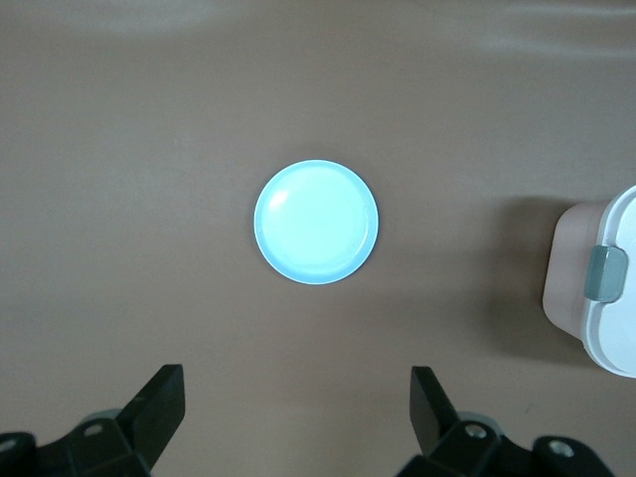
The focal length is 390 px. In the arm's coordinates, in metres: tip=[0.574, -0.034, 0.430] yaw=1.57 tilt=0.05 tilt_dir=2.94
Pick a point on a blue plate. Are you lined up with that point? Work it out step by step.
Blue plate: at (316, 209)
Where the gripper would land: (312, 273)
Gap right in the picture: about 0.009 m
Gap up in the picture: about 0.099 m
Picture right, in the arm's axes = (cos(yaw), sin(yaw)) = (cos(1.57), sin(1.57)) = (0.001, 1.000)
Picture up, in the arm's axes = (-sin(yaw), cos(yaw)) = (-1.000, 0.001)
Move = gap right * picture right + gap up * picture up = 0.009 * (0.001, 1.000) + 0.099 * (-1.000, 0.001) = (-0.099, 0.009) m
Target = tip + move = (0.574, -0.034) + (-0.099, 0.009) = (0.475, -0.025) m
Length of the move = sqrt((-0.099)^2 + 0.009^2) = 0.099 m
Lined up (within 0.02 m)? 0.099 >= 0.02, so no
